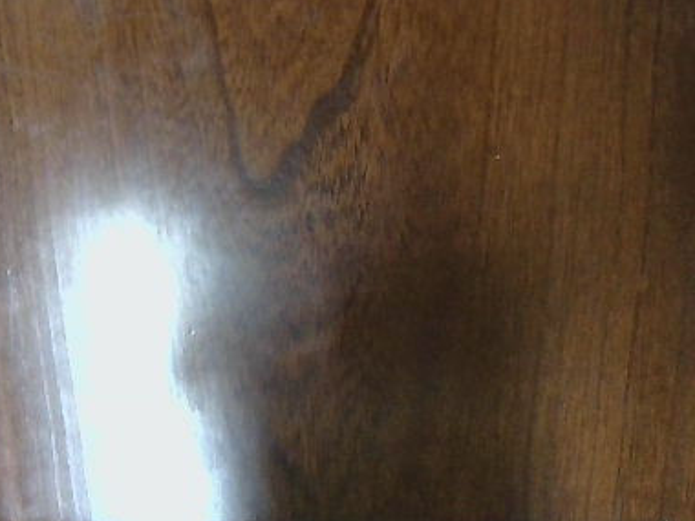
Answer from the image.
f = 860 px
what is distance of the point at (454, 373) to the camera
A. 181 millimetres B. 285 millimetres C. 115 millimetres
Answer: B. 285 millimetres
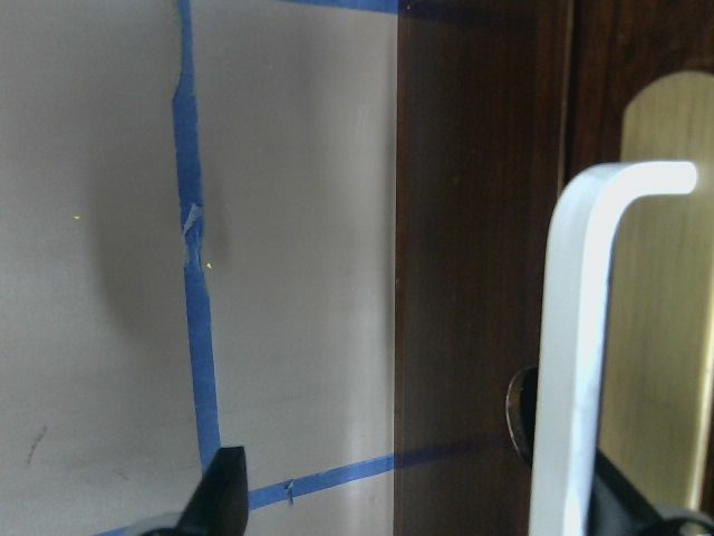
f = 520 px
what is distance of the point at (260, 410) to the camera
A. 153 millimetres B. 266 millimetres
Answer: B. 266 millimetres
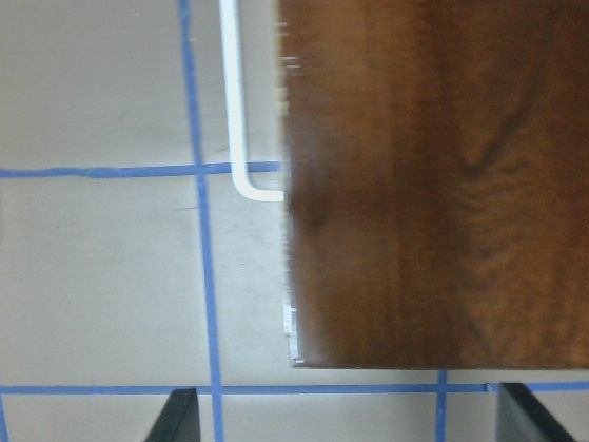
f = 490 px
what is distance of the point at (113, 330) to the camera
A. 535 millimetres B. 359 millimetres C. 241 millimetres D. 798 millimetres
Answer: A. 535 millimetres
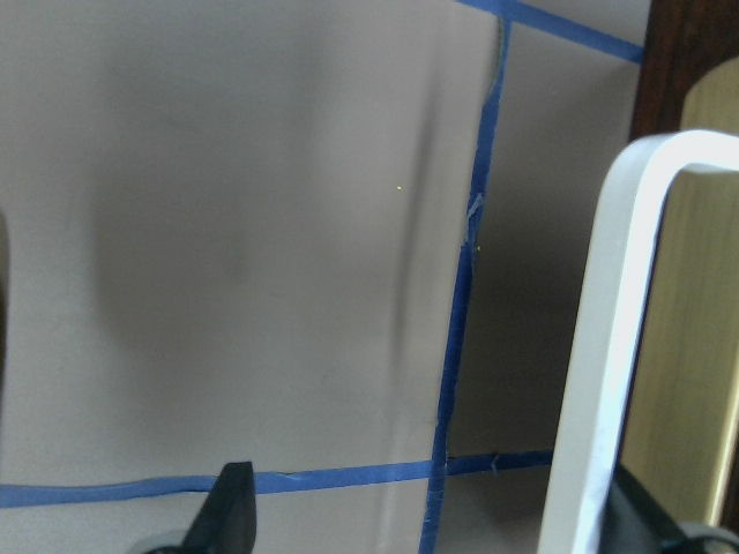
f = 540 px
what is distance of the point at (597, 531) to the camera
A. 66 millimetres B. 32 millimetres C. 136 millimetres
Answer: C. 136 millimetres
